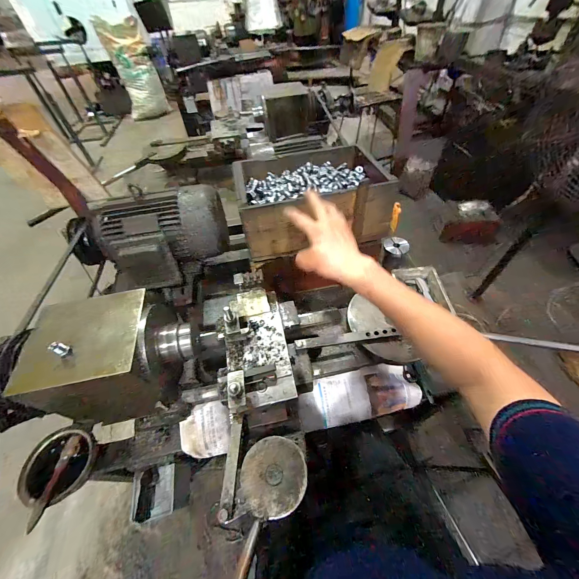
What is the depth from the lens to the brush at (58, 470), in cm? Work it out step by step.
Edges: (78, 434), (27, 534)
Physical size across the line of sight: about 21.6 cm
Apparent size = sqrt((78 - 27)^2 + (534 - 434)^2) = 112 px
Focal length: about 260 px
Distance = focal length * physical size / apparent size = 260 * 21.6 / 112 = 50.1 cm
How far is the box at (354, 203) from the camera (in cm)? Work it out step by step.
Edges: (239, 213), (397, 186)
Physical size across the line of sight: about 41.2 cm
Apparent size = sqrt((397 - 239)^2 + (213 - 186)^2) = 160 px
Distance = focal length * physical size / apparent size = 260 * 41.2 / 160 = 67.0 cm
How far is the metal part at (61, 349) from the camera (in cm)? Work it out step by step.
Edges: (49, 344), (71, 354)
Physical size across the line of sight: about 3.5 cm
Apparent size = sqrt((71 - 49)^2 + (354 - 344)^2) = 24 px
Distance = focal length * physical size / apparent size = 260 * 3.5 / 24 = 37.9 cm
